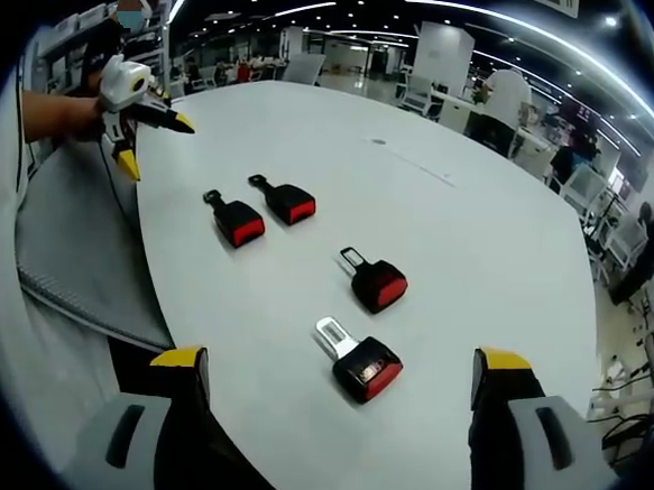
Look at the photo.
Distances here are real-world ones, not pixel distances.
The point at (x=369, y=247) and the point at (x=449, y=250) sit about 6 in from each other.
The point at (x=387, y=123) and the point at (x=440, y=255) sit about 29 in from each other.
The point at (x=355, y=195) and the point at (x=397, y=230) sit about 5 in from each other.
